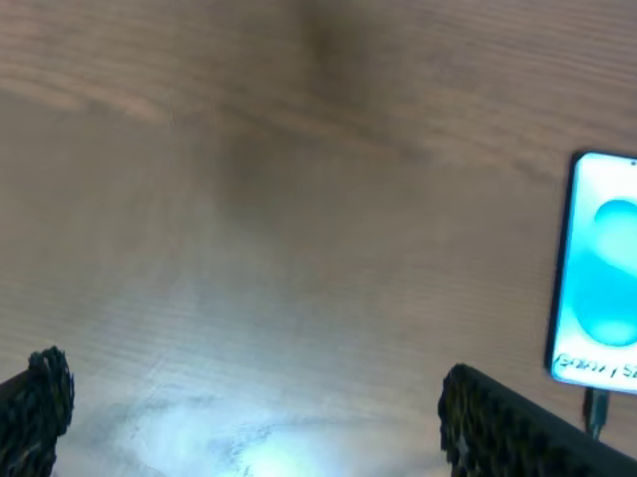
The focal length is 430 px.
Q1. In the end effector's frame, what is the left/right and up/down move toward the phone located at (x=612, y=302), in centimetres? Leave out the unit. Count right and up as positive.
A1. (24.2, -9.4)

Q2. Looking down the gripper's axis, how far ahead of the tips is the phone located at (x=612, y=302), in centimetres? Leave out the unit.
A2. 17.1

